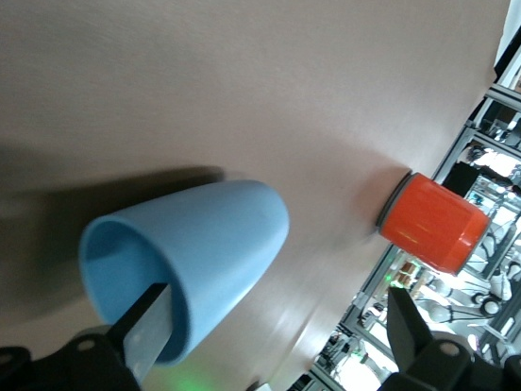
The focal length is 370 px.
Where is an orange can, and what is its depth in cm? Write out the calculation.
Location: (427, 220)
Opposite edges: (413, 254), (451, 191)
Size in pixels = √((451 - 413)² + (254 - 191)²) = 74 px
Physical size ≈ 17.1 cm
Distance = focal length × physical size / size in pixels = 370 × 17.1 / 74 = 85.5 cm
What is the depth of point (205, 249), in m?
0.178
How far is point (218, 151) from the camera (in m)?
0.238
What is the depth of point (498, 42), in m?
0.985
